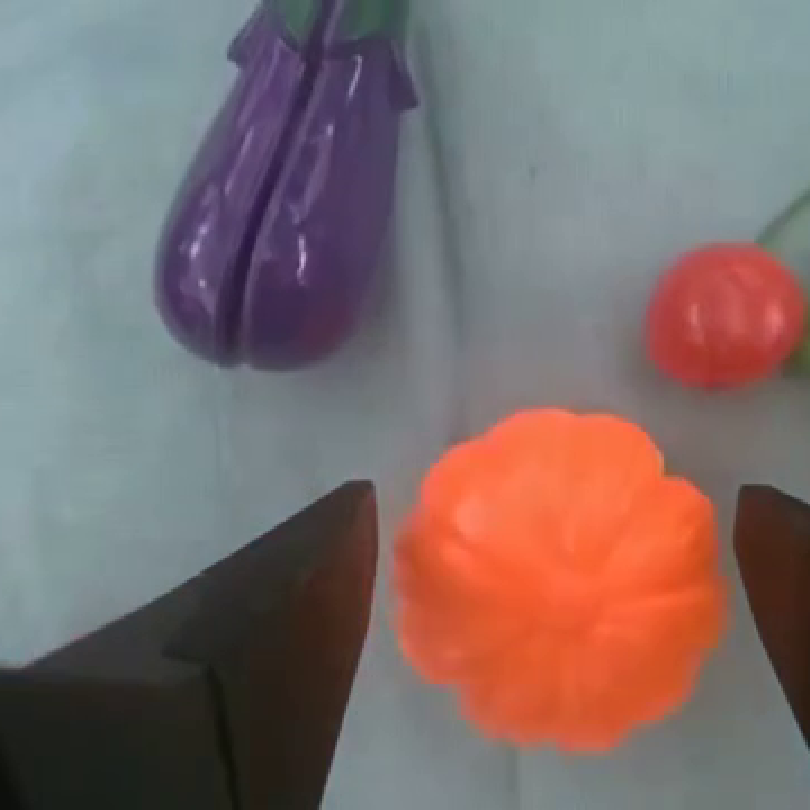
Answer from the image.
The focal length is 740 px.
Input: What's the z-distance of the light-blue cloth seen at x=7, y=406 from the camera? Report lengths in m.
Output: 0.134 m
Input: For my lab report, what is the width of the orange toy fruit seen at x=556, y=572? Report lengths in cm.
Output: 4.9 cm
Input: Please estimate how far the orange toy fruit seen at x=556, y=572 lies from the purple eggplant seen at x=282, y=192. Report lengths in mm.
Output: 64 mm
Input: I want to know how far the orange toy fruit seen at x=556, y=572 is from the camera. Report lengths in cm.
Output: 9.7 cm
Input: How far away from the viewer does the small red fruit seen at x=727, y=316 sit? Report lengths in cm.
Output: 11.1 cm
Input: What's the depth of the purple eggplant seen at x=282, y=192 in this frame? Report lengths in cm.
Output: 10.2 cm
